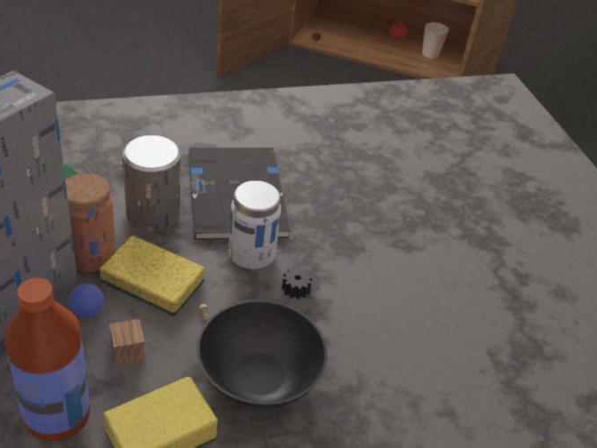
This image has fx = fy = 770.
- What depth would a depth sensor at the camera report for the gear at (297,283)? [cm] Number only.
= 96.0
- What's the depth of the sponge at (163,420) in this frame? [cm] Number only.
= 77.5
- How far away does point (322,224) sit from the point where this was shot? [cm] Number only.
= 107.8
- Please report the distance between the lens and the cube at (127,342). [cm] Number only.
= 84.6
